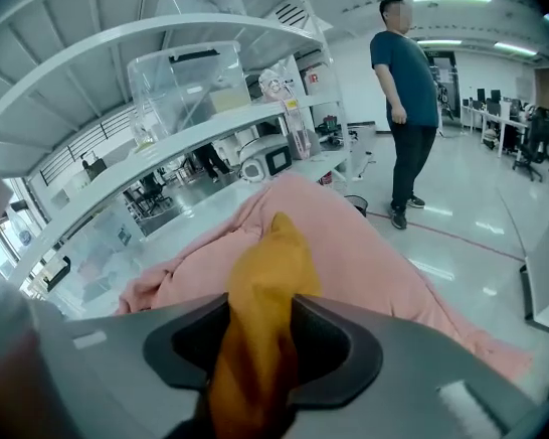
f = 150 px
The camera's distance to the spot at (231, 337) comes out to 4 in.
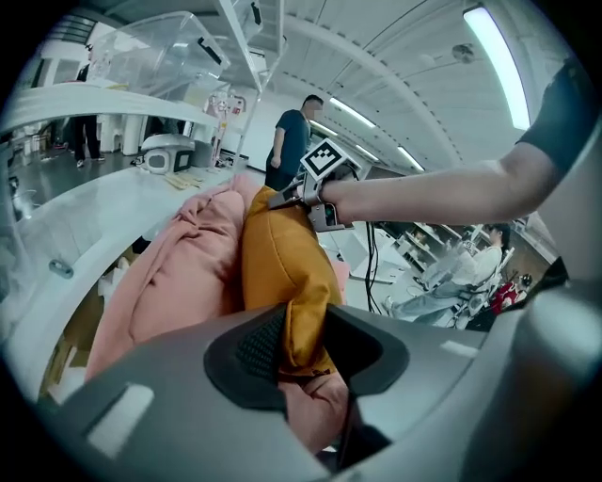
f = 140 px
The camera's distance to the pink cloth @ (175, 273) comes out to 5 in.
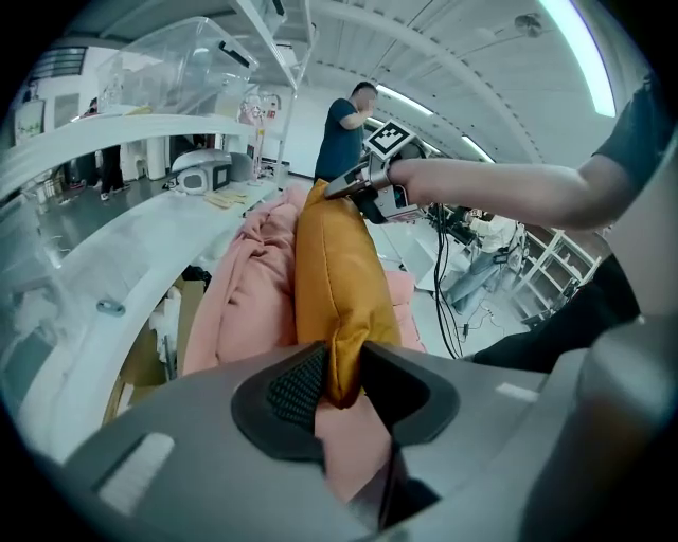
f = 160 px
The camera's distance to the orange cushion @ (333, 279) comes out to 5 in.
